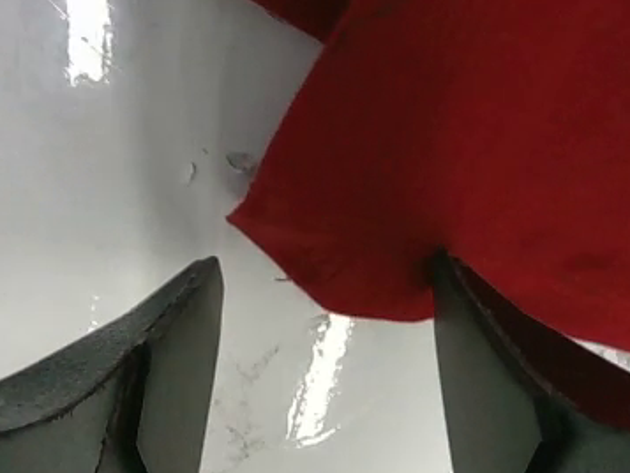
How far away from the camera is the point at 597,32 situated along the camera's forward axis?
13.2 cm

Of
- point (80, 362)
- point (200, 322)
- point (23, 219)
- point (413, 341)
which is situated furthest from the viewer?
point (413, 341)

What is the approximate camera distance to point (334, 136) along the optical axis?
13.8 cm

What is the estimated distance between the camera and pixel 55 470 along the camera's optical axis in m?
0.064

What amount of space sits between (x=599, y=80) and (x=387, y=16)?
47mm

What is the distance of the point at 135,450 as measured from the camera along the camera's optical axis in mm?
89

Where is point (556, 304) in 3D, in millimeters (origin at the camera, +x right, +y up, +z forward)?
(60, -17, 170)

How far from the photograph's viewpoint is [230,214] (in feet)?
0.478

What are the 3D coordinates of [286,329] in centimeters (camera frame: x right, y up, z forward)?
(-0.7, -2.3, 17.4)

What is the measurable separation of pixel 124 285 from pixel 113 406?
0.084 metres

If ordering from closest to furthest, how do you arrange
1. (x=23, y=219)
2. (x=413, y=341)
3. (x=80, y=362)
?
(x=80, y=362) → (x=23, y=219) → (x=413, y=341)

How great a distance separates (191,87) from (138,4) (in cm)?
1.9

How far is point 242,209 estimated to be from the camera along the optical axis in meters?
0.143

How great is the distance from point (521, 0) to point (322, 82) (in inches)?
1.59

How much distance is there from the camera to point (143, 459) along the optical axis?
9.2 centimetres

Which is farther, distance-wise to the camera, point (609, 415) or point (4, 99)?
point (4, 99)

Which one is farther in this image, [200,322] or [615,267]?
[615,267]

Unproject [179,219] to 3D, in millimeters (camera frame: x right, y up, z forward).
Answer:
(-30, 4, 153)

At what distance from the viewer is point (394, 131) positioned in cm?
13.8

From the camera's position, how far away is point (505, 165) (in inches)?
5.79

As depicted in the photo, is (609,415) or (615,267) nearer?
(609,415)

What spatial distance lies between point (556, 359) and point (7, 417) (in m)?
0.066
